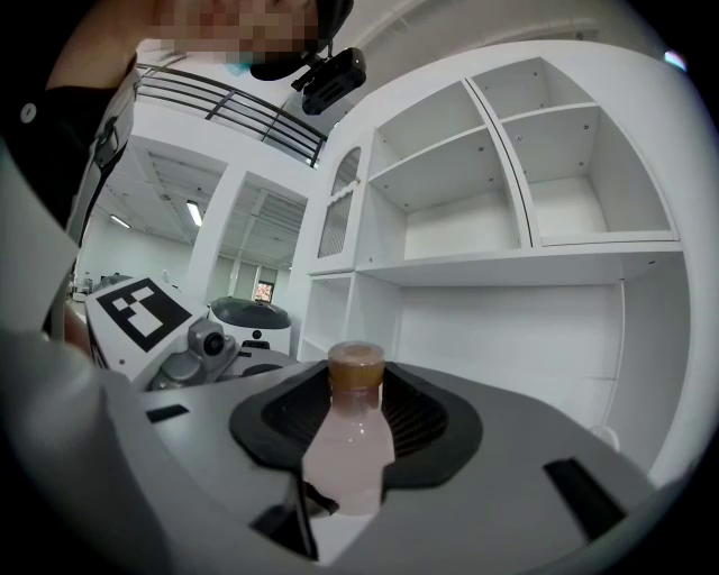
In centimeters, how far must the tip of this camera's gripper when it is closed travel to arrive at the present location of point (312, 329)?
60.7

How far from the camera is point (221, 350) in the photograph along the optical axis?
0.108 metres

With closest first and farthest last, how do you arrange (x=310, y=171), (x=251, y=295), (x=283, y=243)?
(x=310, y=171)
(x=283, y=243)
(x=251, y=295)

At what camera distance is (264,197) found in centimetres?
209.4

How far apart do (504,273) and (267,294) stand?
24.959 feet

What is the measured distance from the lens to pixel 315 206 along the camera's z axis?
5.358 feet

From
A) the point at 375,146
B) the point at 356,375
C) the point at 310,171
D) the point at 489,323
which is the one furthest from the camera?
the point at 310,171

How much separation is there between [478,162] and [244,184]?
257.6 cm

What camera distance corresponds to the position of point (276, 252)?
4576 mm

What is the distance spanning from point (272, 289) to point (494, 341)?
298.65 inches

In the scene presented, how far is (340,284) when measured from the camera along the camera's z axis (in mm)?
663

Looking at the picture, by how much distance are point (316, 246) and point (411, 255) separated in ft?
1.269

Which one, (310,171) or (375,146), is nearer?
(375,146)

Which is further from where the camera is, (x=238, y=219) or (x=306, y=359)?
(x=238, y=219)

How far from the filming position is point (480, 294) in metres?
0.437

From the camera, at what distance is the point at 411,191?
1.755 ft

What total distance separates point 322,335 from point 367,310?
0.966 feet

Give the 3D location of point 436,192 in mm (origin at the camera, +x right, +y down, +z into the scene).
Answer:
(268, -319, 513)

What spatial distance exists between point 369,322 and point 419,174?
48.7cm

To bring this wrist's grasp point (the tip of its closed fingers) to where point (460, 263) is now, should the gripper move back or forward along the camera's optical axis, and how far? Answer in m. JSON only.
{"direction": "forward", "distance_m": 0.175}

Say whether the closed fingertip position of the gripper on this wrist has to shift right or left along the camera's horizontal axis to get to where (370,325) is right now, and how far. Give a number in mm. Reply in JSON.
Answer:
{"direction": "right", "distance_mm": 42}

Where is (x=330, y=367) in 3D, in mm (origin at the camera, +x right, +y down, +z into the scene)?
(-16, 47, 89)

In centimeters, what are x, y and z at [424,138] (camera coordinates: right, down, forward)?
(27.8, -62.4, 56.4)

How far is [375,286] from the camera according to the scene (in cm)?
53.8

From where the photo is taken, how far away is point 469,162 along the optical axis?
0.355 m

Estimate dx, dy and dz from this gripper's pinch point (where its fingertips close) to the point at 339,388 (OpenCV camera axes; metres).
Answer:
(-0.004, 0.005, -0.020)

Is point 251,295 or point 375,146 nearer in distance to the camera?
point 375,146
